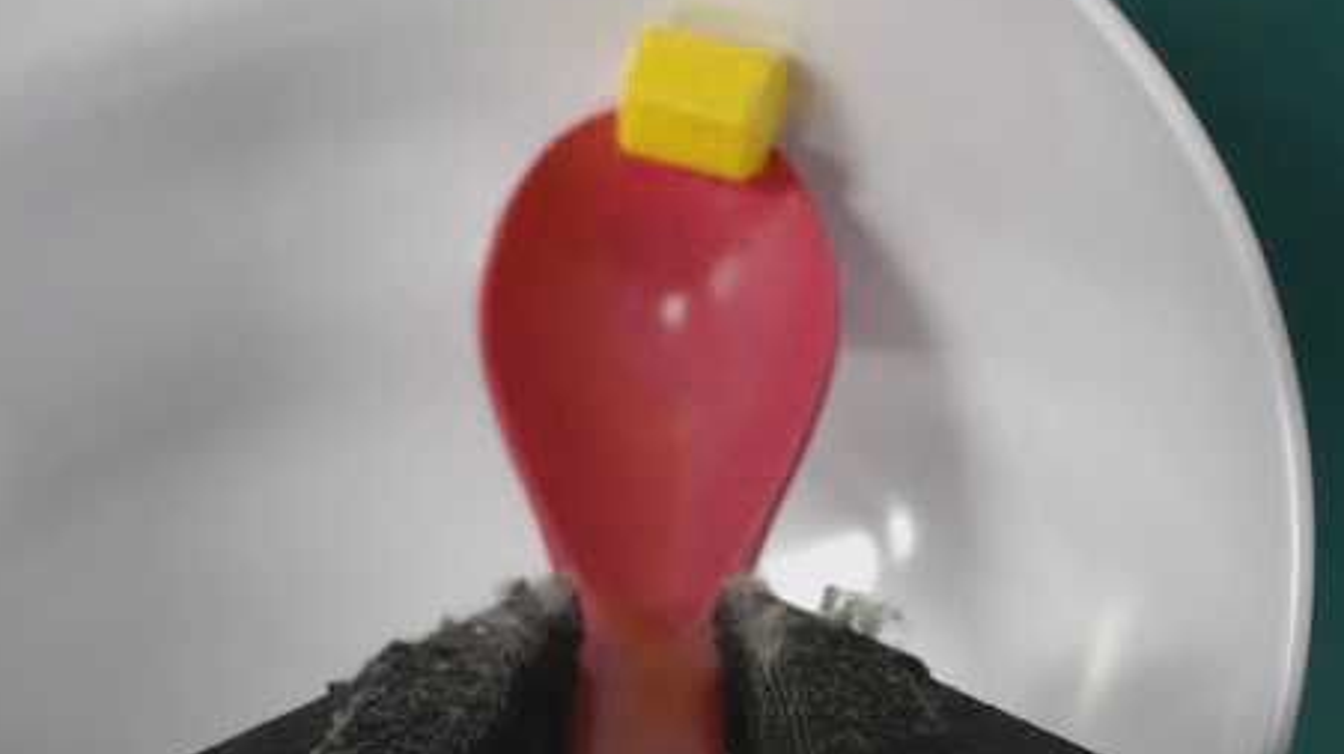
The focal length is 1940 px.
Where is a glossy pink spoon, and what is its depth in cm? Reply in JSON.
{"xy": [663, 299], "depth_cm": 20.0}
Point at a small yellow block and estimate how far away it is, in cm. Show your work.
Location: (701, 105)
Edge pixels: (628, 82), (778, 122)
Apparent span = √((778 − 628)² + (122 − 82)²) = 155 px
True span ≈ 1.6 cm
Distance from the camera = focal length × true span / apparent span = 1940 × 1.6 / 155 = 20.0 cm
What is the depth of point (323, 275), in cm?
23.2
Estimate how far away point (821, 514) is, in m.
0.23
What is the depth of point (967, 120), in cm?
20.2
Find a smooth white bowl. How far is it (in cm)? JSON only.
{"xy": [117, 442], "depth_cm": 22.7}
